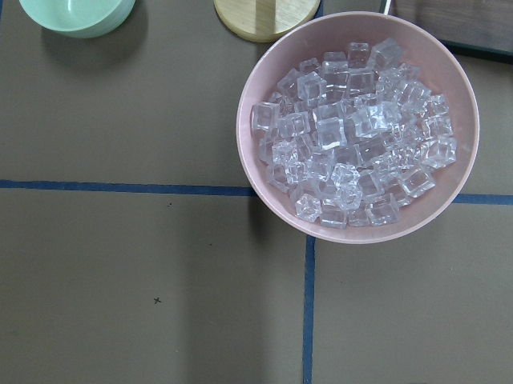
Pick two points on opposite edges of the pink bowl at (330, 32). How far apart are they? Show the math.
Real span ≈ 20.5 cm
Edge pixels: (236, 128), (478, 128)
Span in pixels = 478 - 236 = 242 px
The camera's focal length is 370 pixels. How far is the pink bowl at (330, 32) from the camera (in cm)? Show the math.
Depth = focal length · real span / span in pixels = 370 · 20.5 / 242 = 31.3 cm
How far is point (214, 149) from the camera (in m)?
0.43
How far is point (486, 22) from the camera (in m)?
0.40
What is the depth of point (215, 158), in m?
0.42
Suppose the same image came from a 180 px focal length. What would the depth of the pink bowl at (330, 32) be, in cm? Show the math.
Depth = focal length · real span / span in pixels = 180 · 20.5 / 242 = 15.2 cm
